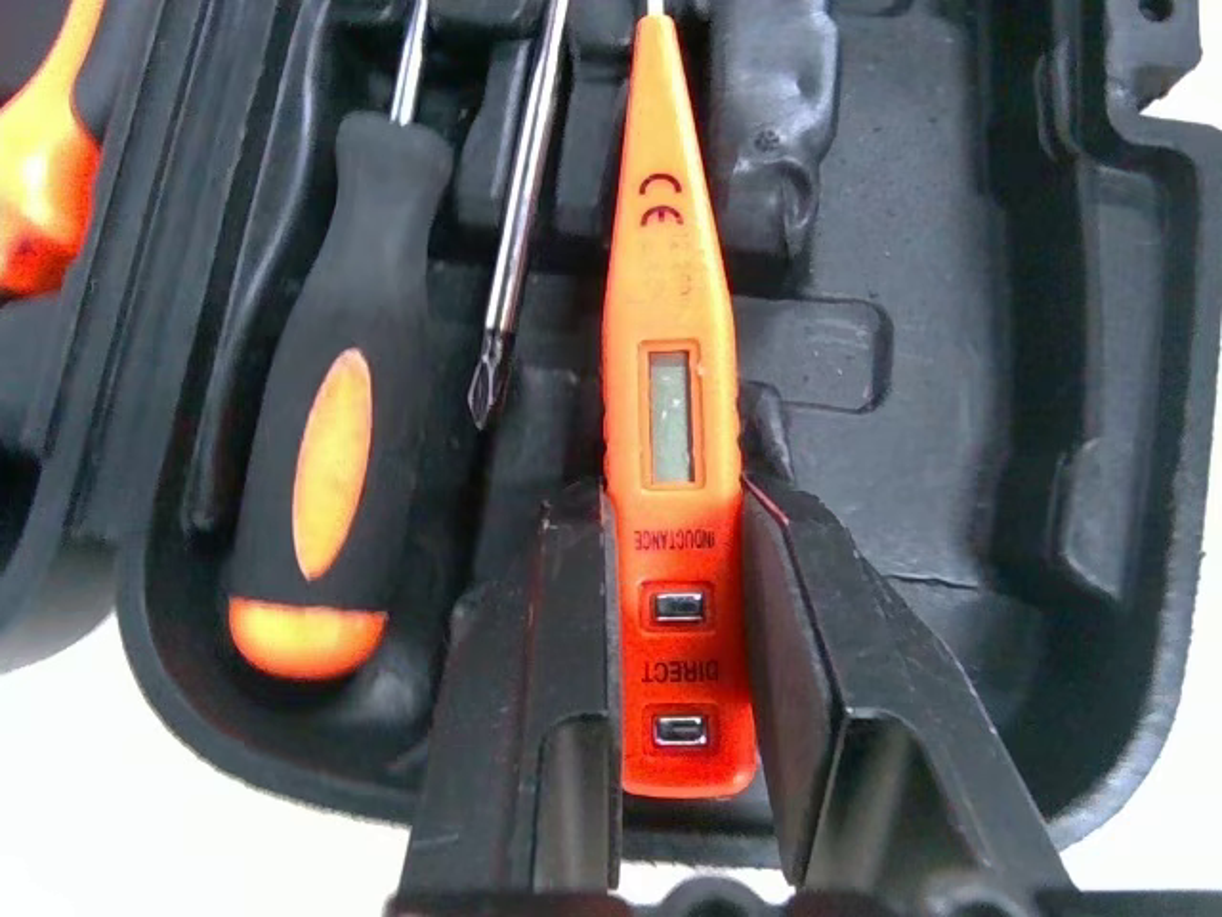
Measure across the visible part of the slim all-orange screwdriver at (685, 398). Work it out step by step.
Actual span ≈ 1.5 cm
Edges: (606, 402), (736, 396)
Apparent span = √((736 - 606)² + (402 - 396)²) = 130 px
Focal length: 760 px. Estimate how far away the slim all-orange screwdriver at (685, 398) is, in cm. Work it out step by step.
Depth = focal length · actual span / apparent span = 760 · 1.5 / 130 = 8.8 cm
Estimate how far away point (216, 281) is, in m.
0.11
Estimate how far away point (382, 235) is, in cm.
11.0
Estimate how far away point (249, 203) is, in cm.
11.1
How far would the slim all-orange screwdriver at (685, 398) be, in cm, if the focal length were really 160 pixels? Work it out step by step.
Depth = focal length · actual span / apparent span = 160 · 1.5 / 130 = 1.8 cm
